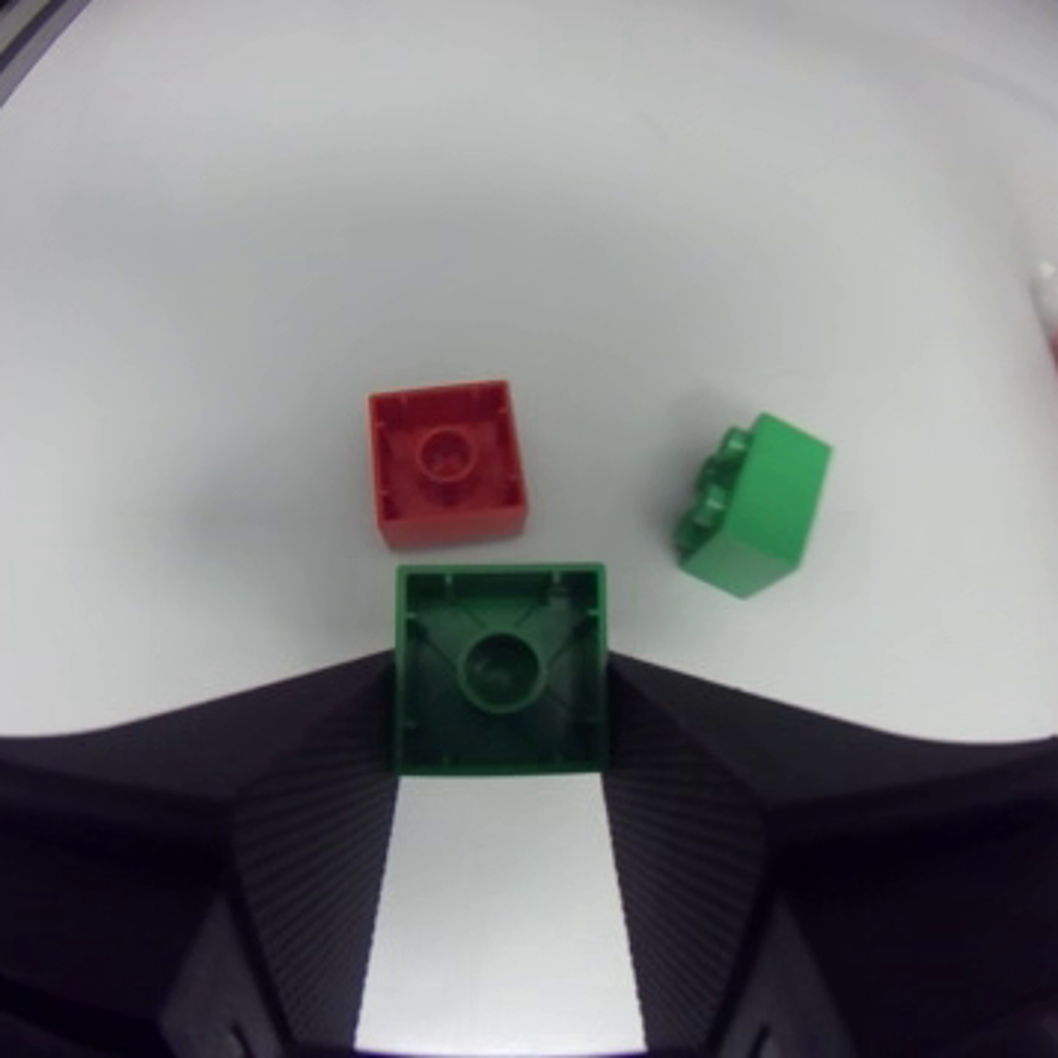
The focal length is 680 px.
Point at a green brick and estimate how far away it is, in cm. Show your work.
Position in the image: (500, 598)
Endpoints: (500, 566), (500, 774)
Size in pixels = 774 - 566 = 208 px
Real size: about 3.2 cm
Distance from the camera = focal length * real size / size in pixels = 680 * 3.2 / 208 = 10.5 cm
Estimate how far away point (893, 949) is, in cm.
3.2
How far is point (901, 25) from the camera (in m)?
0.289
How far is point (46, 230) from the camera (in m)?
0.193
